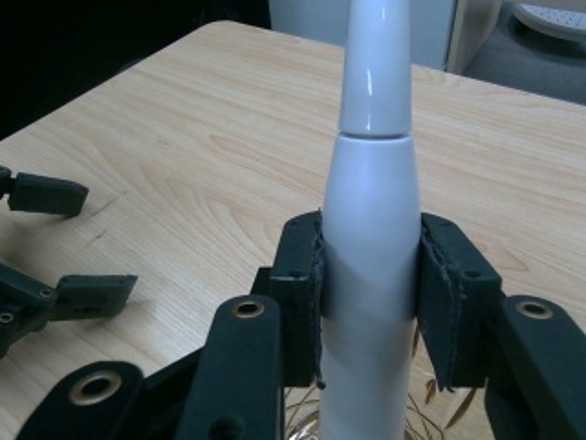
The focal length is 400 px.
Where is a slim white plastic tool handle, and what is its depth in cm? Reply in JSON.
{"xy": [370, 255], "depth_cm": 8.8}
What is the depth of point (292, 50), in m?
0.420
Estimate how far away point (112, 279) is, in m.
0.209
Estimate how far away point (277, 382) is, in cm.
5.4
